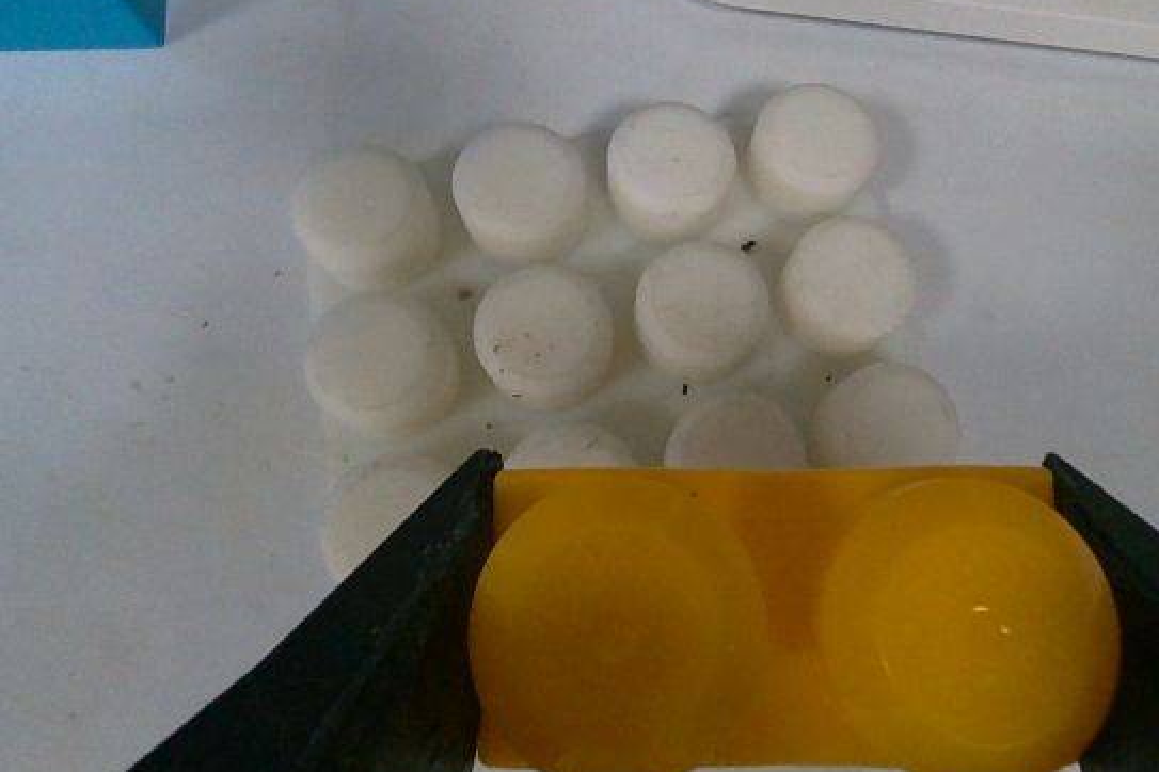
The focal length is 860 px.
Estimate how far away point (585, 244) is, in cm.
18.1
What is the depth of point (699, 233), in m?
0.180
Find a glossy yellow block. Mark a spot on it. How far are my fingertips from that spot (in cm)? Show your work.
Where the fingertips would meet: at (766, 484), depth ~ 10.2 cm
Glossy yellow block: at (620, 628), depth ~ 6.9 cm
Ahead = object depth - fingertip depth = 6.9 - 10.2 = -3.3 cm
Right of the fingertips ~ -1.5 cm
Down from the fingertips ~ 0.6 cm
Distance = sqrt(ahead**2 + right**2 + down**2) = sqrt((-3.3)**2 + (-1.5)**2 + 0.6**2) = 3.7 cm
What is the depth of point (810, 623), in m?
0.083
